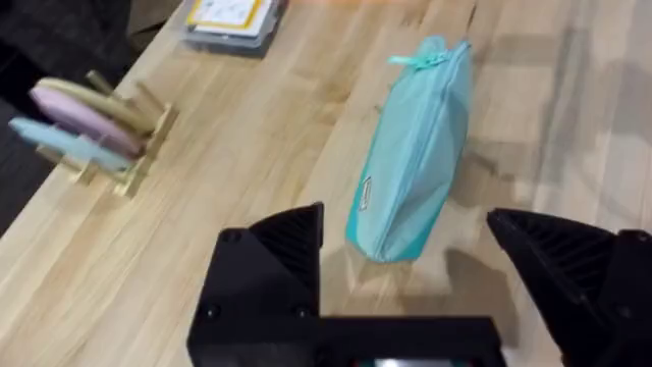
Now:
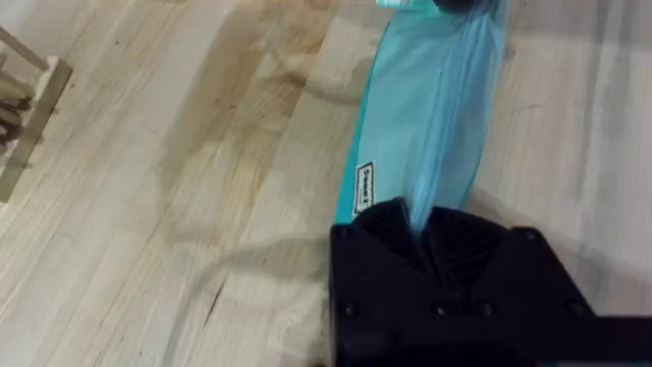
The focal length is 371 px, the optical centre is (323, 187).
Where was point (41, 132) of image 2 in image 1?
[156, 153]
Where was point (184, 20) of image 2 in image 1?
[255, 79]
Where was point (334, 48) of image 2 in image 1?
[358, 99]
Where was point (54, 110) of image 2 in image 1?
[165, 139]
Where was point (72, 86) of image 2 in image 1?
[178, 123]
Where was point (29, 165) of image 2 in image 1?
[147, 175]
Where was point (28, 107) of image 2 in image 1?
[151, 137]
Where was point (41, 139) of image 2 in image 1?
[156, 158]
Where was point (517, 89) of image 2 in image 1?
[492, 131]
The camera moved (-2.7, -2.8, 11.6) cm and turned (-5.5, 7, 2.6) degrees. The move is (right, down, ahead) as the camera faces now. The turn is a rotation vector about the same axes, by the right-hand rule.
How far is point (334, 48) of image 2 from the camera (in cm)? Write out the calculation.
In image 1: (358, 99)
Lens distortion: small
With the camera's turn undone = (358, 99) rotated by (5.5, -7, -2.6) degrees = (308, 60)
Parallax in x = 308 - 334 = -26 px
Pixels from centre = 308 - 323 = -15 px
Depth = (focal length · move right - pixels from centre · move ahead) / parallax = (371 · (-2.7) - (-15) · 11.6) / (-26) = (-1001.7 - (-174)) / (-26) = -827.7 / (-26) = 31.8 cm
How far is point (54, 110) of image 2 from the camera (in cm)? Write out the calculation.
In image 1: (165, 139)
Lens distortion: small
With the camera's turn undone = (165, 139) rotated by (5.5, -7, -2.6) degrees = (102, 107)
Parallax in x = 102 - 54 = 48 px
Pixels from centre = 102 - 323 = -221 px
Depth = (focal length · move right - pixels from centre · move ahead) / parallax = (371 · (-2.7) - (-221) · 11.6) / 48 = (-1001.7 - (-2563.6)) / 48 = 1561.9 / 48 = 32.5 cm
